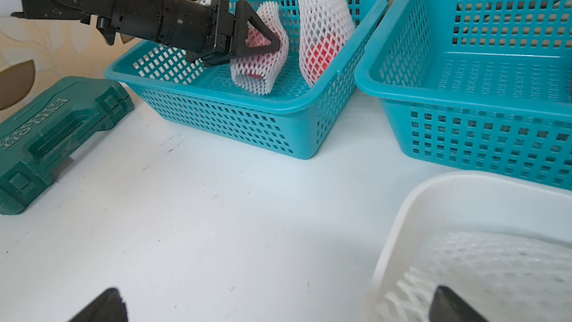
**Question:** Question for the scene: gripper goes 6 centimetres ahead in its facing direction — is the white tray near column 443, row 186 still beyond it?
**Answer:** Yes.

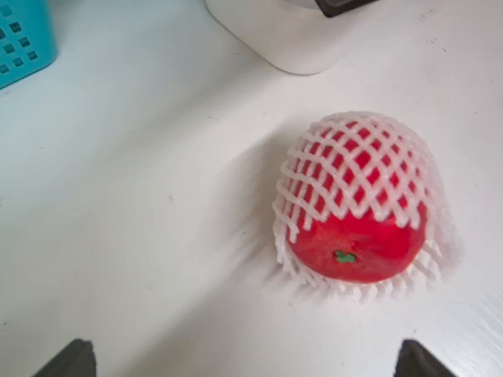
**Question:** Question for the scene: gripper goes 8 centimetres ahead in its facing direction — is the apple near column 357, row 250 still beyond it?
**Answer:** No.

